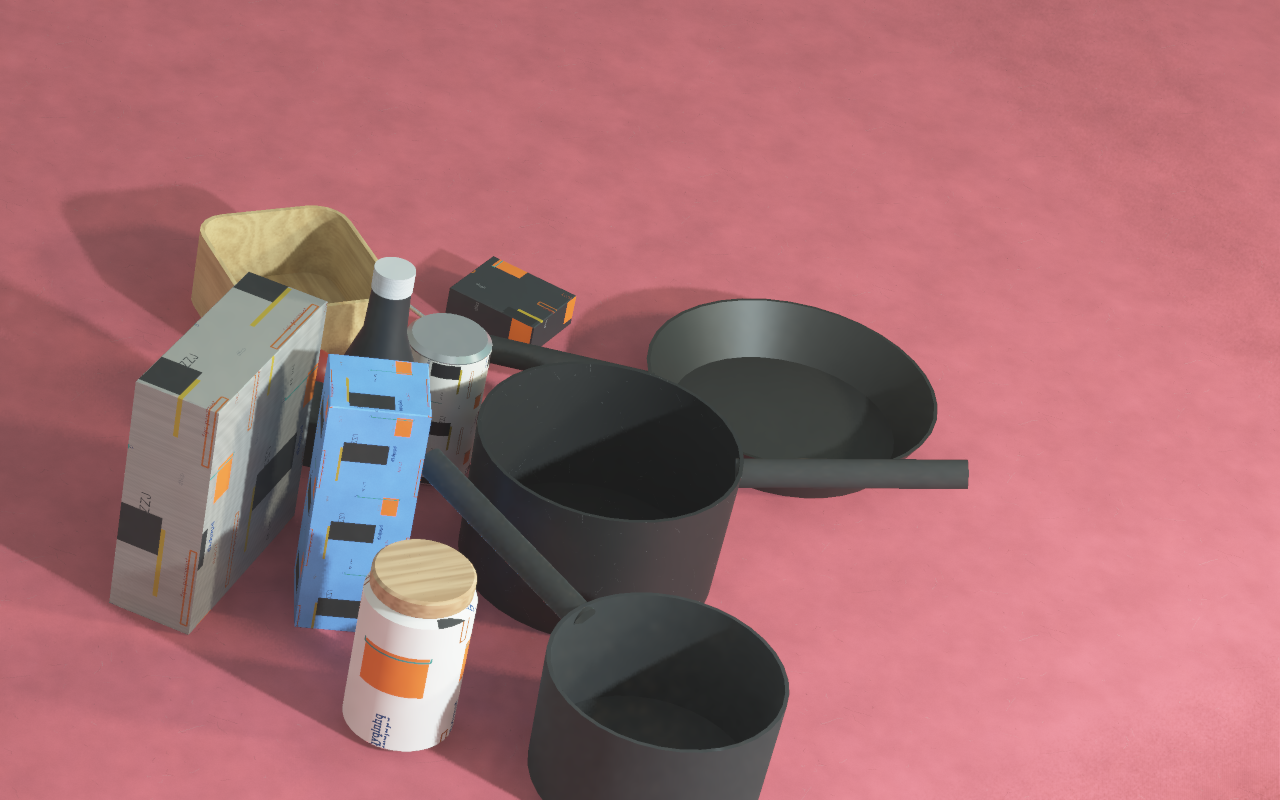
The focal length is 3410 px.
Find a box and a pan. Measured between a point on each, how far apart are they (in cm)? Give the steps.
Box: at (216, 451), depth ≈ 233.8 cm
Pan: at (784, 381), depth ≈ 282.5 cm
Difference in the image plane ≈ 41.3 cm
Depth difference = 282.5 - 233.8 = 48.7 cm
Total distance = √(difference in the image plane² + depth difference²) = √(41.3² + 48.7²) = 63.9 cm
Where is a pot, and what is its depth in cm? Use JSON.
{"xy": [636, 682], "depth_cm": 244.7}
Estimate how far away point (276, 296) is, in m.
2.44
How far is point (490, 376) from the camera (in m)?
2.76
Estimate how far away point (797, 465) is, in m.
2.52
